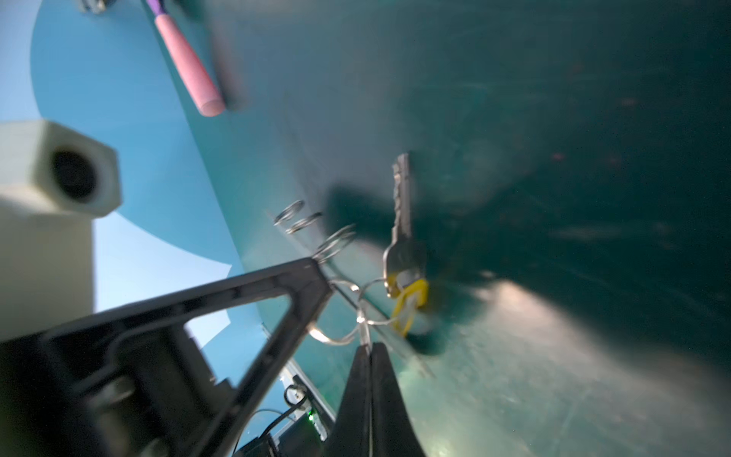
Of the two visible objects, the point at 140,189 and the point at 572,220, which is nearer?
the point at 572,220

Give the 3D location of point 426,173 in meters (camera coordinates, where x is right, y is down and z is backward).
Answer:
(0.023, -0.013, -0.100)

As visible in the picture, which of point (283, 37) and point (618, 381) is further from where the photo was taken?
point (283, 37)

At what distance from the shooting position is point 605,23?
0.053m

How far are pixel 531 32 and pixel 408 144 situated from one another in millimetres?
49

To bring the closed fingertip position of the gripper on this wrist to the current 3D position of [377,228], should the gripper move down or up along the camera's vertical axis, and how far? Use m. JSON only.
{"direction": "up", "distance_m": 0.041}

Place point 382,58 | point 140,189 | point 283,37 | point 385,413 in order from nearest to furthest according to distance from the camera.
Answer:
point 385,413
point 382,58
point 283,37
point 140,189

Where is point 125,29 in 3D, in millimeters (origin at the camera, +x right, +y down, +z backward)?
(-459, -316, -484)

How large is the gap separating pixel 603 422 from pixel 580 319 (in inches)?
1.31

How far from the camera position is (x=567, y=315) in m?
0.077

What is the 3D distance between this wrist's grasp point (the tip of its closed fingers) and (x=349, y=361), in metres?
0.167

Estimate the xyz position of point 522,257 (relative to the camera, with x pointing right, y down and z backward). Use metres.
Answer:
(0.049, 0.015, -0.082)

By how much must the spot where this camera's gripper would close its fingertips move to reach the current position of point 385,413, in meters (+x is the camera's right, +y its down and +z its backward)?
(0.005, -0.003, 0.031)

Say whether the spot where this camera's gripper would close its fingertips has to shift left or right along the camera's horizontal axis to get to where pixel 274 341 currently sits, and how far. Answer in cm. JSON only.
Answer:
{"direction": "left", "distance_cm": 3.2}

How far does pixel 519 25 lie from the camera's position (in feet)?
0.208

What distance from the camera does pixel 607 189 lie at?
61 mm

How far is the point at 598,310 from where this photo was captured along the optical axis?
0.070 meters

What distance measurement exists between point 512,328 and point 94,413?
0.414 feet

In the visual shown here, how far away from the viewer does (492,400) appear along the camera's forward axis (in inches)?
4.41

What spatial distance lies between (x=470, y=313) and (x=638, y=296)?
0.174 feet

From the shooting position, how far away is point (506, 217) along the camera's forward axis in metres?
0.081

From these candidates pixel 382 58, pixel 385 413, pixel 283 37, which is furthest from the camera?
pixel 283 37

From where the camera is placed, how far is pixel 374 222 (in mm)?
136

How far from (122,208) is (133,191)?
36 mm

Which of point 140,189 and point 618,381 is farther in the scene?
point 140,189

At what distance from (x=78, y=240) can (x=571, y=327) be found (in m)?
0.186

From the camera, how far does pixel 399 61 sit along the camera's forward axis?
9.3cm
